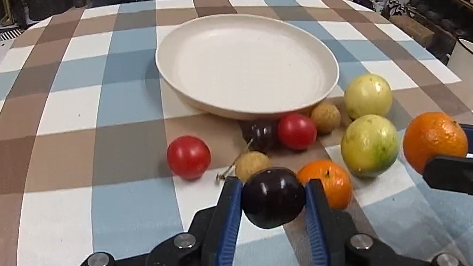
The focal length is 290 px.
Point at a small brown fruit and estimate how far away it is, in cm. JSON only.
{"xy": [326, 117], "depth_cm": 25.6}
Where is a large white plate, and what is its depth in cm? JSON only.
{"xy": [238, 67], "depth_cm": 32.9}
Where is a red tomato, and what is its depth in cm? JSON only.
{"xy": [188, 155], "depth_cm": 19.8}
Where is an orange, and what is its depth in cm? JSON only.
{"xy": [433, 134], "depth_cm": 13.6}
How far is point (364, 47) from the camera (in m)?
0.44
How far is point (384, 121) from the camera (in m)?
0.22
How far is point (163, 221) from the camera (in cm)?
18.0
